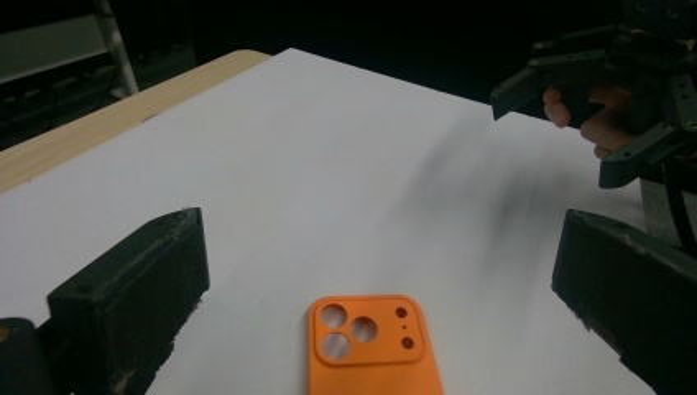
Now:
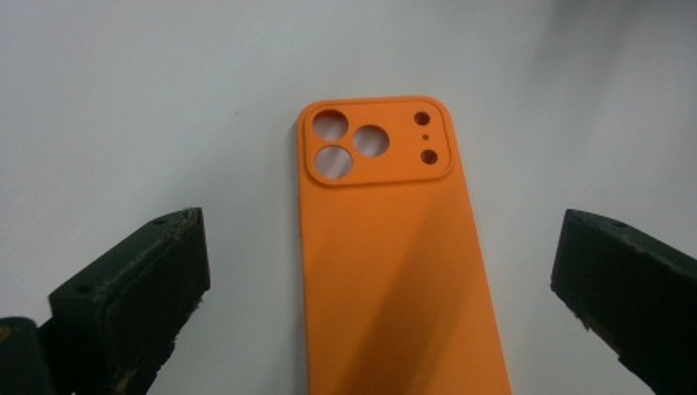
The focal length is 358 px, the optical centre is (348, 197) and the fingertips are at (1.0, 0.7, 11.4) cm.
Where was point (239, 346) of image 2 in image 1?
out of view
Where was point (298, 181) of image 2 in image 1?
[307, 360]
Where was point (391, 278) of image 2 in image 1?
out of view
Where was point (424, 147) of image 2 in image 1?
[404, 335]
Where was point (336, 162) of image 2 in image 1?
[337, 345]
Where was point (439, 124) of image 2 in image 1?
[414, 317]
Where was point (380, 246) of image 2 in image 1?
out of view
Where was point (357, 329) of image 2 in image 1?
out of view
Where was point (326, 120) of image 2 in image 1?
[330, 312]
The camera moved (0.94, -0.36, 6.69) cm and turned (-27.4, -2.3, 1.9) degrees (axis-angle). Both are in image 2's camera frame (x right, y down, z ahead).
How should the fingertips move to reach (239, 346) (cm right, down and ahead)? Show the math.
Match in image 1: out of view, so can't triangulate
Depth ≈ 14.4 cm
Right of the camera = (x - centre x) * depth / focal length = (239 - 348) * 14.4 / 358 = -4.4 cm
Down from the camera = (y - centre y) * depth / focal length = (346 - 197) * 14.4 / 358 = 6.0 cm
From the fingertips = (right, down, depth) - fingertips = (-4.4, 6.0, 14.4) - (1.0, 0.7, 11.4) = (-5.4, 5.3, 3.0) cm
Between the fingers? no
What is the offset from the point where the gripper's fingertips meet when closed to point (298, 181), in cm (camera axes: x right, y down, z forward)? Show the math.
Match in image 1: (307, 360)
Lens distortion: small
Corrected for the turn = (307, 360) rotated by (27.4, 2.3, -1.9) degrees = (327, 179)
Shift in x = 327 - 298 = 29 px
Pixels from centre = 327 - 348 = -21 px
Depth = (focal length * move right - pixels from centre * move ahead) / shift = (358 * 0.94 - (-21) * 6.69) / 29 = (336.52 - (-140.49)) / 29 = 477.01 / 29 = 16.4 cm
Right of the camera = (x - centre x) * depth / focal length = (298 - 348) * 16.4 / 358 = -2.3 cm
Down from the camera = (y - centre y) * depth / focal length = (181 - 197) * 16.4 / 358 = -0.7 cm
From the fingertips = (right, down, depth) - fingertips = (-2.3, -0.7, 16.4) - (1.0, 0.7, 11.4) = (-3.3, -1.4, 5.0) cm
Between the fingers? no
